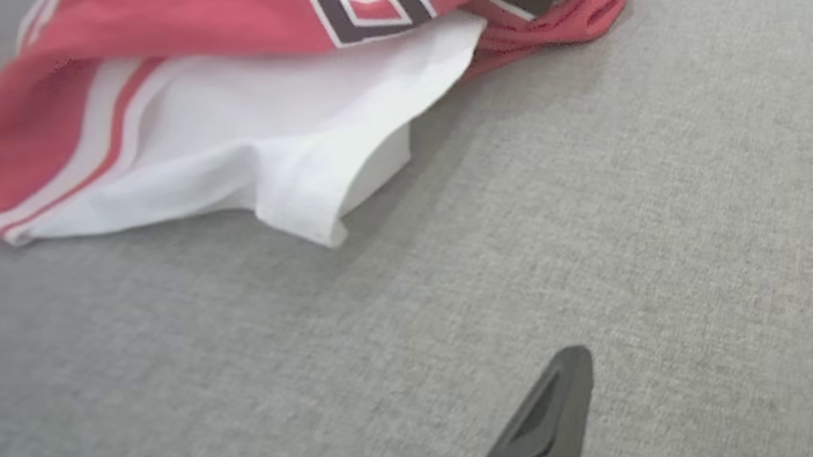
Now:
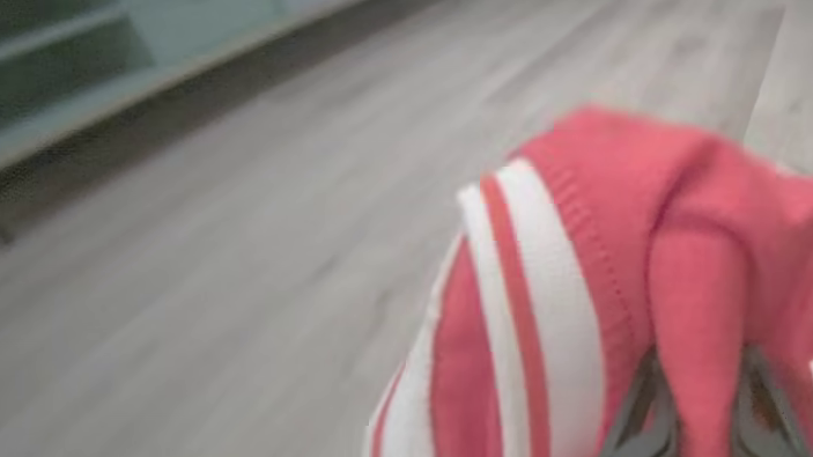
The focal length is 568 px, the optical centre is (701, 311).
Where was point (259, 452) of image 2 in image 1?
hidden
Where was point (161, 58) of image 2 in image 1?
out of view
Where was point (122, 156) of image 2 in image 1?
out of view
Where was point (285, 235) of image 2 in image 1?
out of view
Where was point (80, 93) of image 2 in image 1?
out of view
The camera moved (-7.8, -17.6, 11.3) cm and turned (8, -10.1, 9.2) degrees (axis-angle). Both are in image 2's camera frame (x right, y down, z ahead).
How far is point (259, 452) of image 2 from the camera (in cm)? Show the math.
Match in image 1: hidden, so can't triangulate
Estimated depth ≈ 69.8 cm
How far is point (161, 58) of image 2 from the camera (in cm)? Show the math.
Match in image 1: out of view, so can't triangulate
Estimated depth ≈ 139.0 cm
